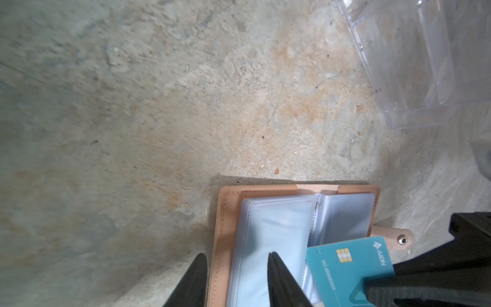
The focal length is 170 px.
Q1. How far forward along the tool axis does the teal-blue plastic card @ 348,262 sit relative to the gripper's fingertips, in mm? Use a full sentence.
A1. For the fingertips to be even with the teal-blue plastic card @ 348,262, the arm must advance 21 millimeters.

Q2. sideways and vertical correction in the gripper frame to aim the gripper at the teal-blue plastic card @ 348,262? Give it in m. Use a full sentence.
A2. To line the gripper up with the teal-blue plastic card @ 348,262 in its own frame, it should move 0.085 meters to the right and 0.032 meters down.

